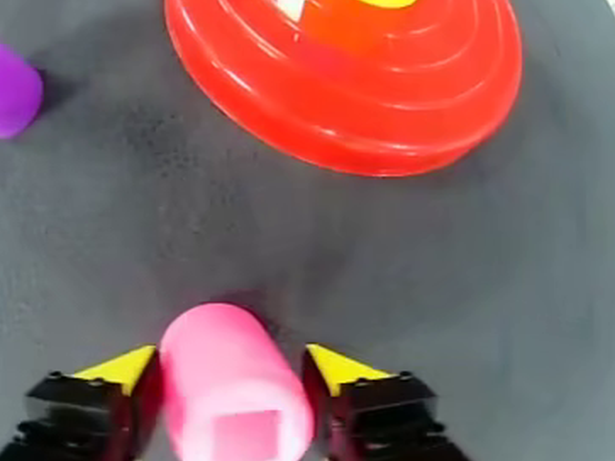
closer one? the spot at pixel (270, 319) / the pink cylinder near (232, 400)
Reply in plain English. The pink cylinder near (232, 400), I think.
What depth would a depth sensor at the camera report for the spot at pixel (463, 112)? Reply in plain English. The depth is 12.4 cm.
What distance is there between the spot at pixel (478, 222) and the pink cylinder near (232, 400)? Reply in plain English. Just about 12.9 cm.
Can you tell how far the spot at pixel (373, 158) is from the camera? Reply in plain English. Looks like 12.2 cm.
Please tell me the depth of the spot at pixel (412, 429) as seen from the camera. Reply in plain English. Its depth is about 6.7 cm.
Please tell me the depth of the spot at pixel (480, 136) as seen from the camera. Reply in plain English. It's 12.7 cm away.
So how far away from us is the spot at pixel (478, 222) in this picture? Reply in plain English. 15.0 cm or so.
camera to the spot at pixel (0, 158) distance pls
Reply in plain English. The depth is 11.0 cm.
